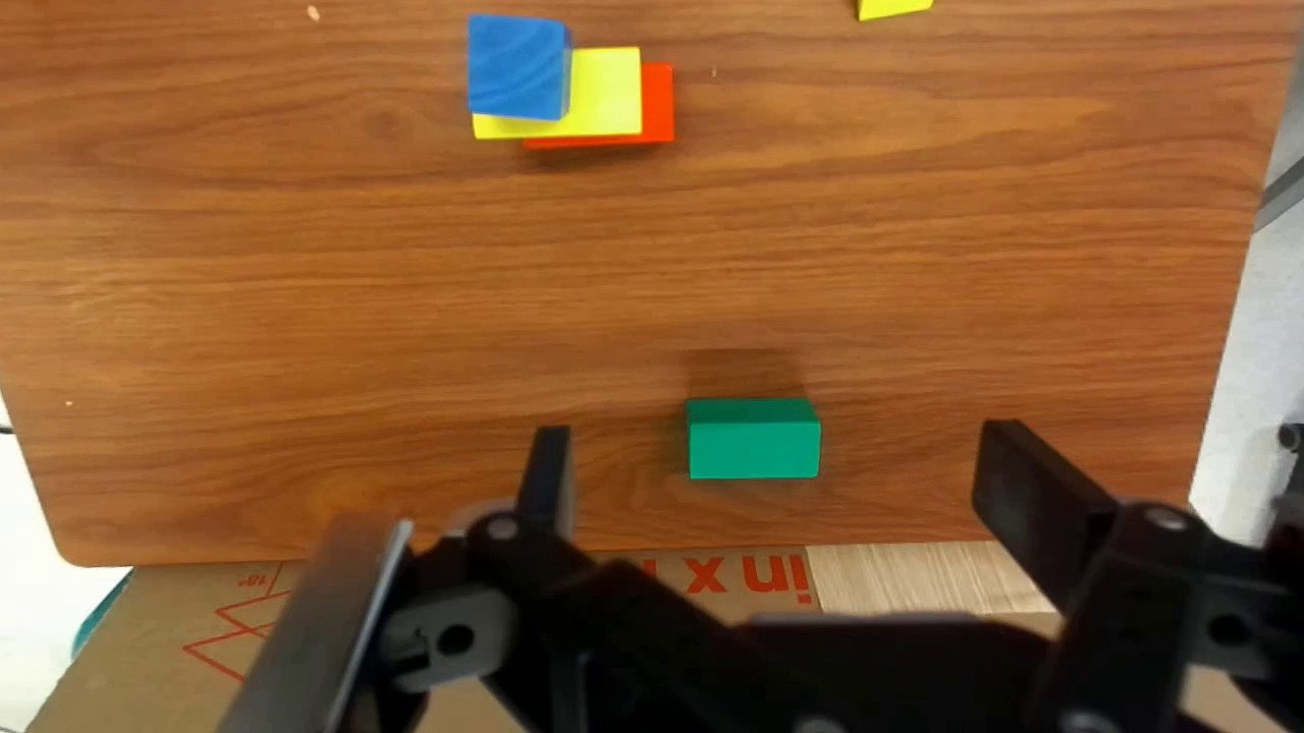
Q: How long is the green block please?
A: about 0.061 m
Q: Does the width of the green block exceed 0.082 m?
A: no
